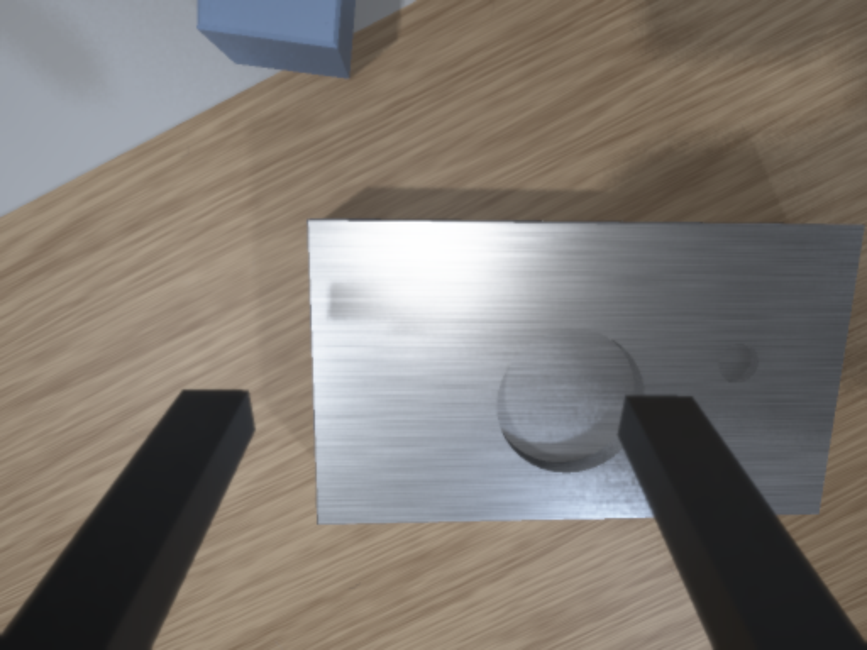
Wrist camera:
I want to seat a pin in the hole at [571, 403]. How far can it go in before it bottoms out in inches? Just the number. 0.3
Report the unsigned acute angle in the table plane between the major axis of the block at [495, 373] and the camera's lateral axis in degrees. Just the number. 1
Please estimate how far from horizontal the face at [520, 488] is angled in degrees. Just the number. 0
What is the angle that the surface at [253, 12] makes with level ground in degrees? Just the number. 0
